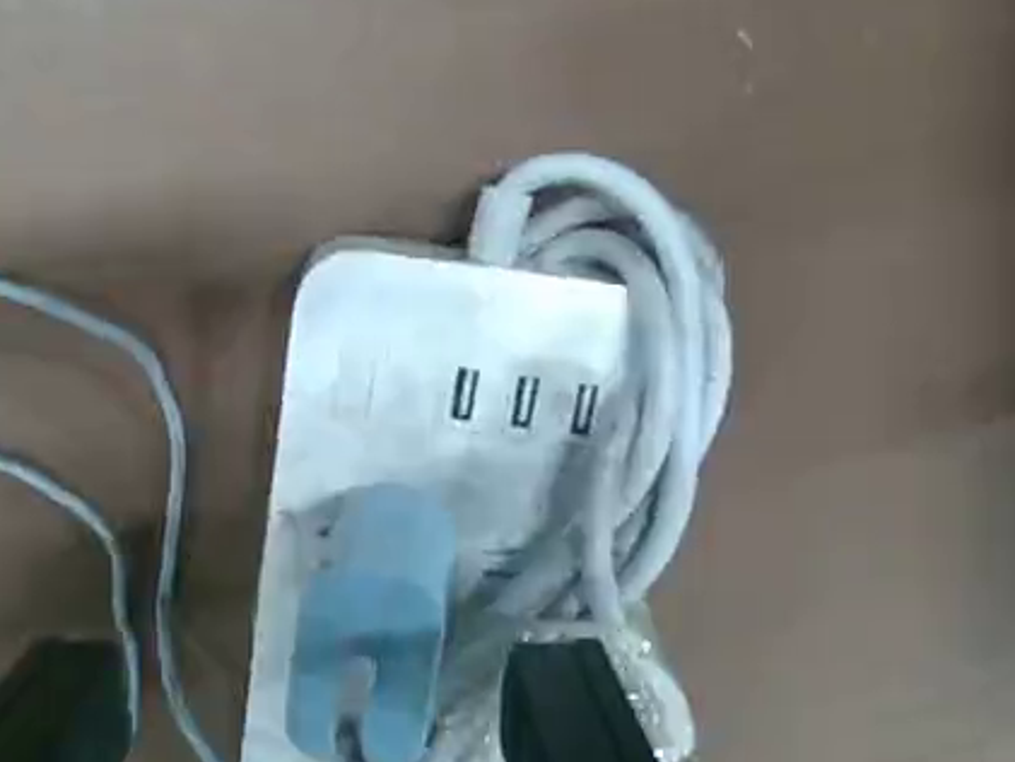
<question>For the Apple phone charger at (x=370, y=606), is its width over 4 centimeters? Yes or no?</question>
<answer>no</answer>
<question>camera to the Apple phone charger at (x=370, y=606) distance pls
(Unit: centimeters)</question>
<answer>17.5 centimeters</answer>
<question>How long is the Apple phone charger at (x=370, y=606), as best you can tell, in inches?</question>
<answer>2.2 inches</answer>
